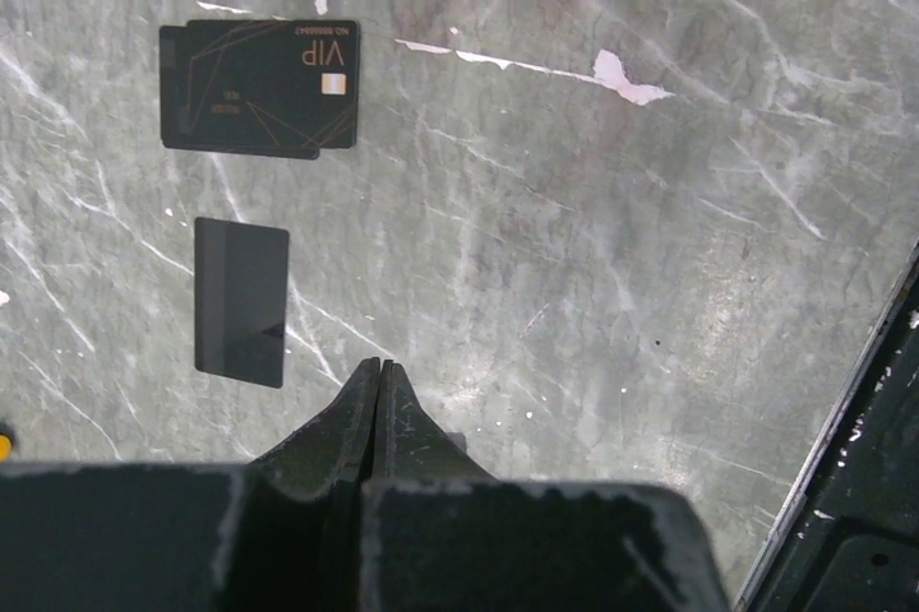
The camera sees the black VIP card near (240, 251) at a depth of 28 cm.
